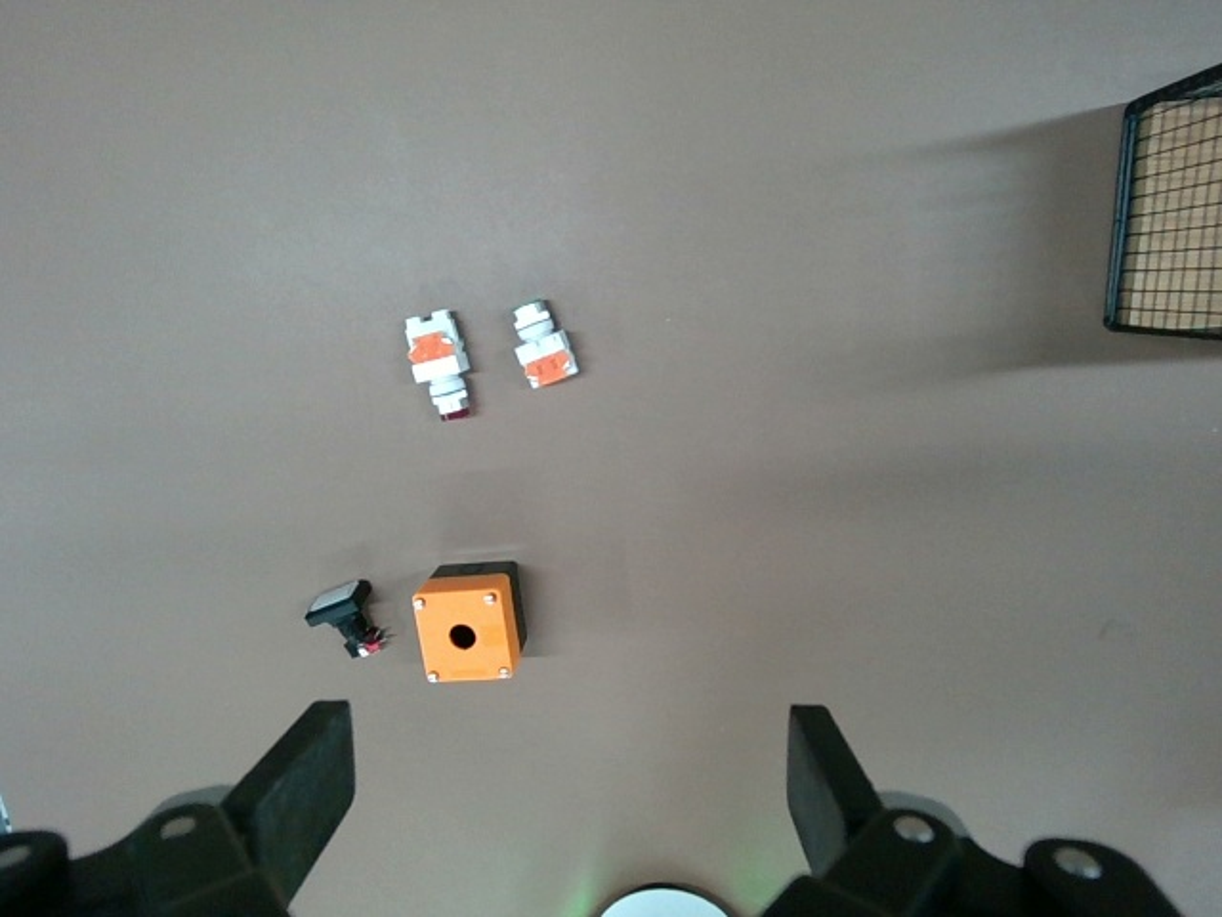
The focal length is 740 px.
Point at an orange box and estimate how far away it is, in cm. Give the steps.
Location: (468, 606)
Edge pixels: (462, 563), (477, 679)
Apparent size = √((477 − 462)² + (679 − 563)²) = 117 px
True size ≈ 9.6 cm
Distance = focal length × true size ÷ apparent size = 740 × 9.6 ÷ 117 = 60.7 cm
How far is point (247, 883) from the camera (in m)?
0.09
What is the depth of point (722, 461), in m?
0.60
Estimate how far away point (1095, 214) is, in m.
0.53
